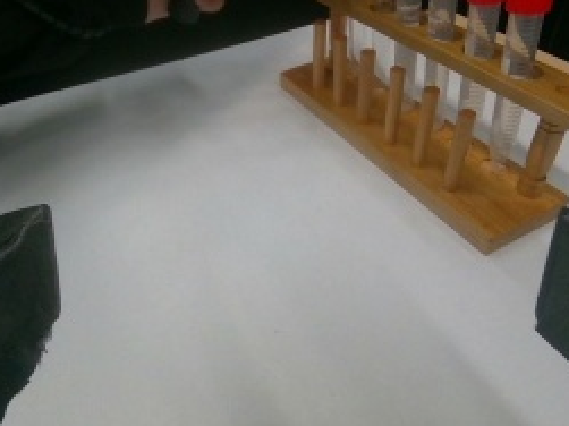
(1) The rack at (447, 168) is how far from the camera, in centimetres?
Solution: About 31.0 centimetres
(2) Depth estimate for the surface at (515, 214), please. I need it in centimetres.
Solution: About 30.5 centimetres
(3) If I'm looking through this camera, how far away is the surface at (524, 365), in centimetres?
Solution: About 25.0 centimetres
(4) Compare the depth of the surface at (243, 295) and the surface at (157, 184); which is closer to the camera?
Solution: The surface at (243, 295)
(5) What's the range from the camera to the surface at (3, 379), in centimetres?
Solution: About 6.9 centimetres
